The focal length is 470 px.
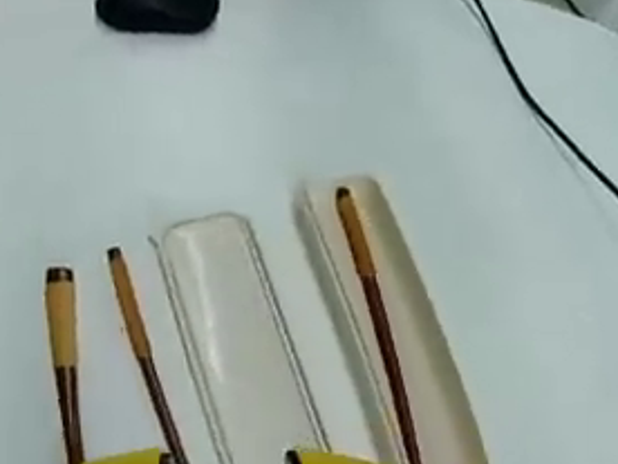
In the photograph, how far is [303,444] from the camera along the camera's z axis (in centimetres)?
22.4

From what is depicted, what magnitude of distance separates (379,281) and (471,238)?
0.306ft

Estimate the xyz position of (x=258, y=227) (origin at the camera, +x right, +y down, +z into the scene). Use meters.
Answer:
(-0.029, -0.003, 0.278)

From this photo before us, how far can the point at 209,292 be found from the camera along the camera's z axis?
249 mm

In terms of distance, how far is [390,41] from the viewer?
415 millimetres

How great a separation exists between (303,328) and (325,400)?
0.135ft

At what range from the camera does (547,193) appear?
1.245ft

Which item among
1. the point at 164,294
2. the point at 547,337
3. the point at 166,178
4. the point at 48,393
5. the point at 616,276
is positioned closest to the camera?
the point at 48,393

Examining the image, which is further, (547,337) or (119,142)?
(547,337)

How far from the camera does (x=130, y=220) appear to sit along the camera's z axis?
256 mm

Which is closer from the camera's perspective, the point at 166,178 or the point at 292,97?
the point at 166,178

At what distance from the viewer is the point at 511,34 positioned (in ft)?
1.680

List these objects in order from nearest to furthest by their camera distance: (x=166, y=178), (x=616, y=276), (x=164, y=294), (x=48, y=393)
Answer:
(x=48, y=393) < (x=164, y=294) < (x=166, y=178) < (x=616, y=276)

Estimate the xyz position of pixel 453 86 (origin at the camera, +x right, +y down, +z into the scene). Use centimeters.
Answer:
(13.6, -13.2, 40.9)

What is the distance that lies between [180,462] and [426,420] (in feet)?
0.432

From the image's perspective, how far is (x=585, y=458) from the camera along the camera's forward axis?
271mm

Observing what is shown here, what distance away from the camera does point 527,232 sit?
348 mm

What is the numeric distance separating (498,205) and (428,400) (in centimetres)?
17.3

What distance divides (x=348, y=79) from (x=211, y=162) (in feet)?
0.474

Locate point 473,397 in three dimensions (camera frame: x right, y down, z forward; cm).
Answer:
(10.4, 9.9, 26.7)

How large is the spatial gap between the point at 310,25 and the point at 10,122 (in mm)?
261

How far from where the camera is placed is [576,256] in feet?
1.167

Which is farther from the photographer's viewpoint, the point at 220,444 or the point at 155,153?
the point at 155,153
